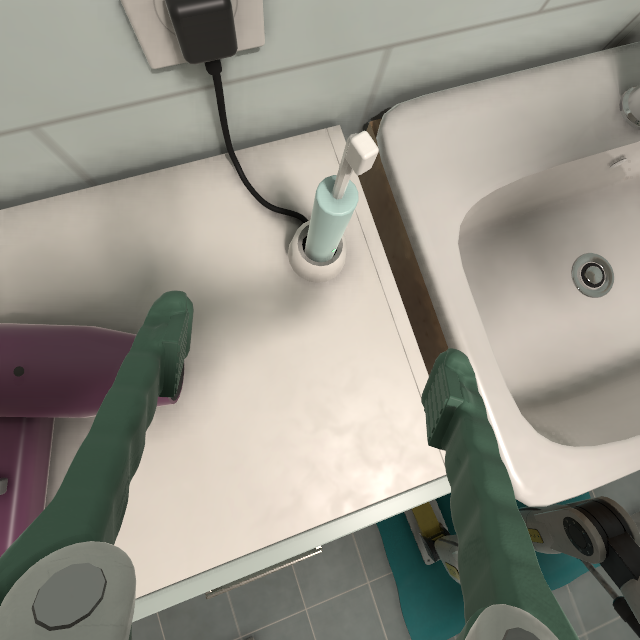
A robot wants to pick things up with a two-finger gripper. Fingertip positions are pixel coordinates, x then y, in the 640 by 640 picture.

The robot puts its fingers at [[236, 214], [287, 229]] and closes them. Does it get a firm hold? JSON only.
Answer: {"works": false, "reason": "finger_hits_object"}

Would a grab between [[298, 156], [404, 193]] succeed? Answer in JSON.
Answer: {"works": true}

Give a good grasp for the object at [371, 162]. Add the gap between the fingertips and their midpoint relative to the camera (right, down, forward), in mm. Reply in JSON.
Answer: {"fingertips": [[319, 166], [382, 188]], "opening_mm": 38, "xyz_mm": [17, -80, 206]}

